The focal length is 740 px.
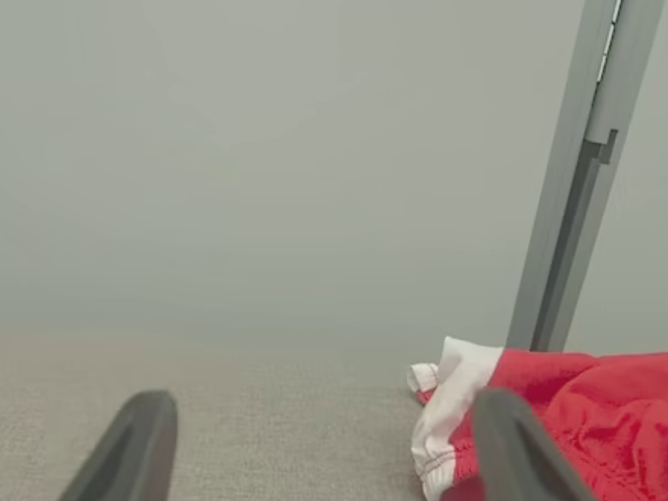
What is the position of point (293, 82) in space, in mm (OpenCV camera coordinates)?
(-38, -156, 736)

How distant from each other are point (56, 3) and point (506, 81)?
421mm

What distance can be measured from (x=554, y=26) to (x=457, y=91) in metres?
0.106

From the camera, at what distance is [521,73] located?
742 millimetres

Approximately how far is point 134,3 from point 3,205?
237 millimetres

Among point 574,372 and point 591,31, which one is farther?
point 591,31

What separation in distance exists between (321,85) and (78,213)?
0.894 feet

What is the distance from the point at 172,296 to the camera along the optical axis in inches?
31.20

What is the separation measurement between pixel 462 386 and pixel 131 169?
1.683 feet

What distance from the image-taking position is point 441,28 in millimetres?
728

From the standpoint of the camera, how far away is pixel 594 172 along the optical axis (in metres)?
0.776

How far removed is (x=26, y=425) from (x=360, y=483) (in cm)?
16.9

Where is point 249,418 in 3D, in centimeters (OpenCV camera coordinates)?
(-4.5, 9.0, 39.1)

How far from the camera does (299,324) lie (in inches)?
31.70

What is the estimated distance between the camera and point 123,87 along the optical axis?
2.405 feet

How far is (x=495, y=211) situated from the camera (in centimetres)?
77.9

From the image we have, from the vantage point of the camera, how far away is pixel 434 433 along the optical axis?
1.066 feet

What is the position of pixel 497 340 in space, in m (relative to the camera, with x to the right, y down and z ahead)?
(0.178, 0.100, 0.814)

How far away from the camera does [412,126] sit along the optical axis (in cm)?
75.2
